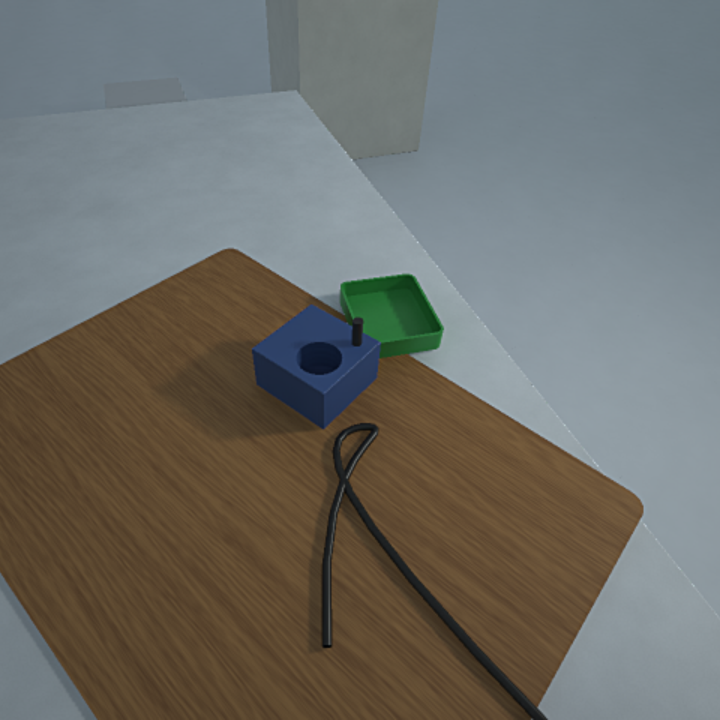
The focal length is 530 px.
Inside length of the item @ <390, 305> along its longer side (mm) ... 73 millimetres
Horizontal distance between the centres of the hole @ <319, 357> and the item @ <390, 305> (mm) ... 95 millimetres
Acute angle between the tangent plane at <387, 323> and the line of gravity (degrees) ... 90°
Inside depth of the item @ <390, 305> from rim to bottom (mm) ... 14 millimetres
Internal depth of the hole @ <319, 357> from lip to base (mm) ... 23 millimetres
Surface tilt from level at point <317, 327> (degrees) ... 0°
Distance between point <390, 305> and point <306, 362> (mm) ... 110 millimetres
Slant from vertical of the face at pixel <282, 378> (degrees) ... 1°
